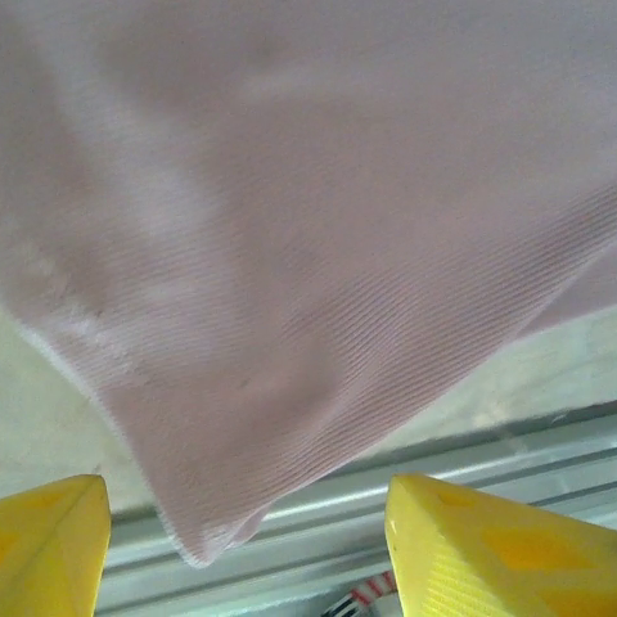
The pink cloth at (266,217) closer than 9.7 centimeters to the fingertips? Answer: yes
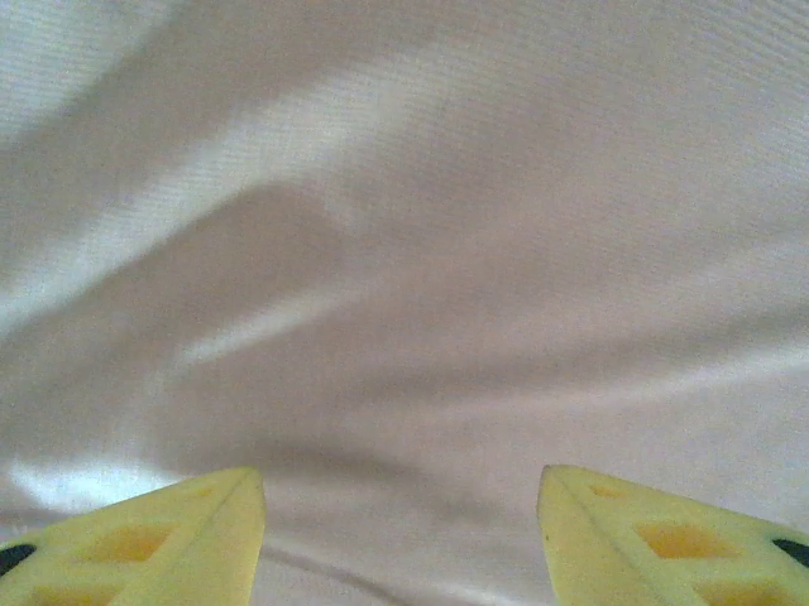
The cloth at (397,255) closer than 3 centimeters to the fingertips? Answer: no
